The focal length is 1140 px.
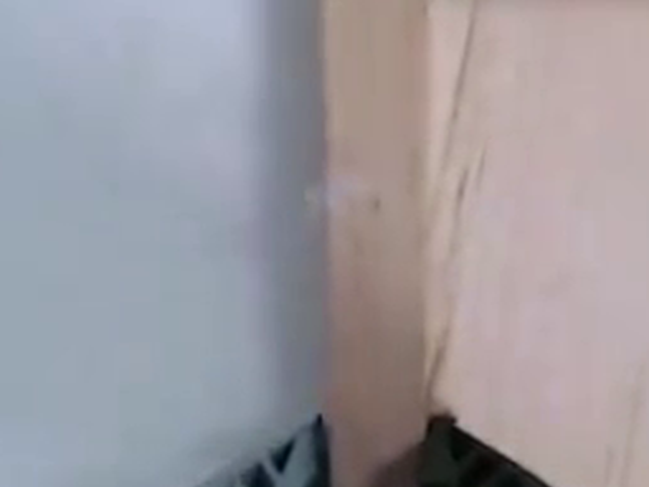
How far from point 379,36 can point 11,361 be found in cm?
5.3

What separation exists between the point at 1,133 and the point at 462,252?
0.049 metres

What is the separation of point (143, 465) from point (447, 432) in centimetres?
3.4

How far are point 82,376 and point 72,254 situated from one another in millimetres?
14

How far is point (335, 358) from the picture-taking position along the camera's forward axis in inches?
4.76

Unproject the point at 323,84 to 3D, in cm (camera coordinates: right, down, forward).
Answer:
(0.0, -1.6, 11.5)

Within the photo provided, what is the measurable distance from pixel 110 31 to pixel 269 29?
1.6cm

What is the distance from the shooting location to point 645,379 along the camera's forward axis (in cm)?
12.6

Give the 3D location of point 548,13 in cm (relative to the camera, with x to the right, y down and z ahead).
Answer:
(2.3, -2.3, 11.4)

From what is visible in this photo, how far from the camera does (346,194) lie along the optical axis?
117 mm

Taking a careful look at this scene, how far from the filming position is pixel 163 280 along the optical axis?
0.122m

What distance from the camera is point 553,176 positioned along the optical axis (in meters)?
0.119

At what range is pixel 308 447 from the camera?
11.9 cm

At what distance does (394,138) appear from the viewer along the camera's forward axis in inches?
4.48

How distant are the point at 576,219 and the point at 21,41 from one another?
0.195 feet

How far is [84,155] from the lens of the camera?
4.69 inches

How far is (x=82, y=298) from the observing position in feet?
0.406

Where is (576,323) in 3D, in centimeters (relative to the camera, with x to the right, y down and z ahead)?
(2.8, 0.9, 12.4)
